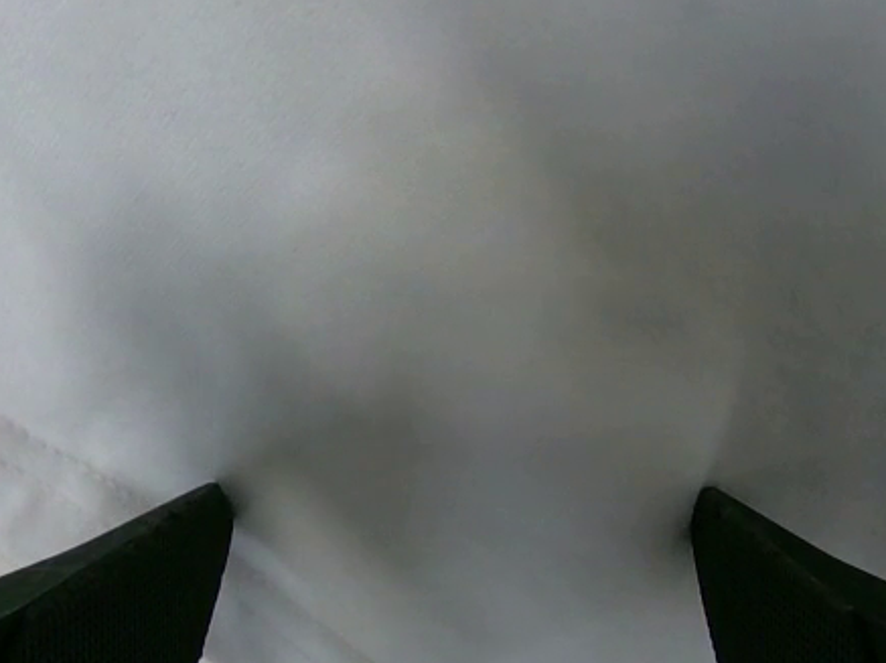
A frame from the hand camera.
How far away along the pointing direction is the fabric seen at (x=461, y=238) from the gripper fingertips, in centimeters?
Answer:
around 1.4 centimeters
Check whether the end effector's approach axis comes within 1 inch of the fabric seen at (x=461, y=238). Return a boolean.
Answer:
false
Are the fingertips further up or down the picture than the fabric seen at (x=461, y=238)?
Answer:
down
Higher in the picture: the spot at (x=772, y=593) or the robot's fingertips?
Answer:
the robot's fingertips
